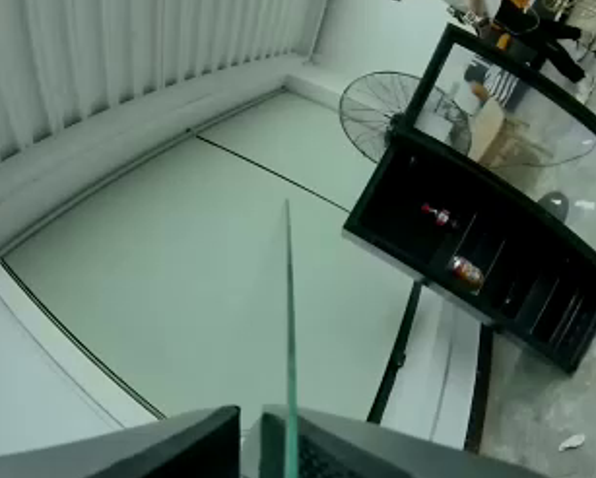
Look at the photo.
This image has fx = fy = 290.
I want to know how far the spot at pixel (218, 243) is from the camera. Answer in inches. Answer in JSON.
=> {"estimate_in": 61.7}
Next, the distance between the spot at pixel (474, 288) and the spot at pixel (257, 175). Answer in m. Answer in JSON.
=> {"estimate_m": 1.569}
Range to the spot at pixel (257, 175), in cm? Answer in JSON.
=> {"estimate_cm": 206.4}
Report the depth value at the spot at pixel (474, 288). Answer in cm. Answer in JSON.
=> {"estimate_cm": 92.5}
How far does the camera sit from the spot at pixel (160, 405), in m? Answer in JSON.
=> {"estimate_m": 0.957}
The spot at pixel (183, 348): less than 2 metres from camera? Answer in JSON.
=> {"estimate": true}
